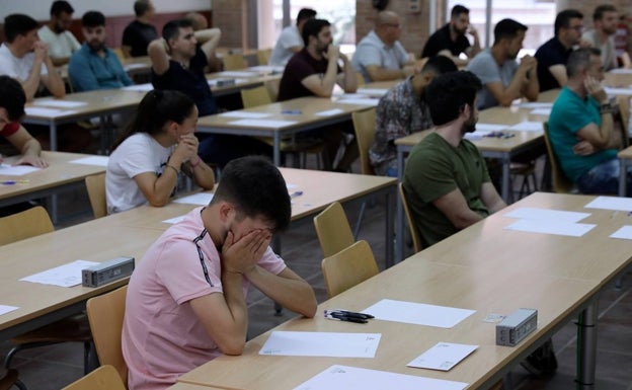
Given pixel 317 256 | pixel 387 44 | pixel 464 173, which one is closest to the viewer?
pixel 464 173

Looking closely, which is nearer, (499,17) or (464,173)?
(464,173)

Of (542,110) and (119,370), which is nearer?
(119,370)

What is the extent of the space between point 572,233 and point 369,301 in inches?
45.6

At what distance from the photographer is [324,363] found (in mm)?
2631

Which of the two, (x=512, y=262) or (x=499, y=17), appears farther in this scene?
(x=499, y=17)

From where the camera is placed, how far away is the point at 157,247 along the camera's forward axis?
2.76 metres

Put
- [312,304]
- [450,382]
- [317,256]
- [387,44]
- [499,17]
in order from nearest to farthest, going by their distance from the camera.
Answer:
[450,382], [312,304], [317,256], [387,44], [499,17]

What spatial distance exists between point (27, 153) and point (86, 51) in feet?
12.2

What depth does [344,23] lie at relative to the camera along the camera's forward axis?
13.8m

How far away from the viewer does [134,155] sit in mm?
4469

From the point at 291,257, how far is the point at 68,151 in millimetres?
2495

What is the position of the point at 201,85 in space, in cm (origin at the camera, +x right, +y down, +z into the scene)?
(-80, -76, 730)

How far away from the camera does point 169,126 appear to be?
4.52 meters

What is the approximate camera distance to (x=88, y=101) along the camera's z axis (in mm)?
7711

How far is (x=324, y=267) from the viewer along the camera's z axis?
3.20 metres

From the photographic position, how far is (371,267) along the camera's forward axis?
3.49 meters

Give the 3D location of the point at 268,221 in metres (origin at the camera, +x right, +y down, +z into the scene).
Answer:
(-0.12, 0.07, 2.65)

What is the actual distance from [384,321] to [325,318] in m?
0.17

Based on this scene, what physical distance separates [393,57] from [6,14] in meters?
4.31

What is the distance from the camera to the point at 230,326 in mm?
2672

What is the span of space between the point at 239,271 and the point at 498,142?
3.36m

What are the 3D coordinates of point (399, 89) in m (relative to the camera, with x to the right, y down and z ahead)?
(0.51, -0.64, 6.39)
